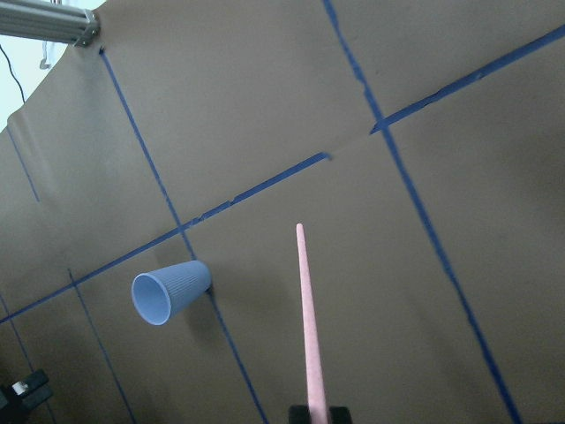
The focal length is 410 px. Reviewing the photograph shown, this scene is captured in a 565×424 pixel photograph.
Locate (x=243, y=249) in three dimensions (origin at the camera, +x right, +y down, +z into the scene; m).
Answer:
(-0.062, 0.061, 0.636)

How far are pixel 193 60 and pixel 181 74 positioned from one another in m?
0.033

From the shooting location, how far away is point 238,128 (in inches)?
23.19

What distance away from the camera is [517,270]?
1.445ft

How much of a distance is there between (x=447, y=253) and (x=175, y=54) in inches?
18.90

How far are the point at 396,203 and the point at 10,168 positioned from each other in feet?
2.958

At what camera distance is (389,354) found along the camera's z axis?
0.543 metres

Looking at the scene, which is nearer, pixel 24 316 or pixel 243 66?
pixel 243 66

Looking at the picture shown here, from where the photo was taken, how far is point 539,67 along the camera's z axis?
393 mm

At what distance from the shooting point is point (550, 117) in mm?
398

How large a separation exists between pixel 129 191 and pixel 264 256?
30.2cm

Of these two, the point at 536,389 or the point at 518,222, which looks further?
the point at 536,389

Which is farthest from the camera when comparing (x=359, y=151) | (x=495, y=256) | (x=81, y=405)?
(x=81, y=405)

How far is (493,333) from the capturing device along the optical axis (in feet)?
1.538

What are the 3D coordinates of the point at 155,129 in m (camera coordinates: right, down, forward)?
(-0.211, -0.135, 0.676)

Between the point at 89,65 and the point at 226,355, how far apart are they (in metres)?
0.568

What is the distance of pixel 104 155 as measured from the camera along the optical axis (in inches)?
29.91

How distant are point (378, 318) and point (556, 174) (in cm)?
26.8

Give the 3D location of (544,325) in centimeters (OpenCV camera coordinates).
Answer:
(28.3, 12.4, 43.9)

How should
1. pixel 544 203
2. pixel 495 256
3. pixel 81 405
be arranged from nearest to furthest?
1. pixel 544 203
2. pixel 495 256
3. pixel 81 405

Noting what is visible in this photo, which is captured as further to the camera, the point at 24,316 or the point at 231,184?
the point at 24,316

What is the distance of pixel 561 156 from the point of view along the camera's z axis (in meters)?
0.400

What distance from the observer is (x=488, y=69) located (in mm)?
415
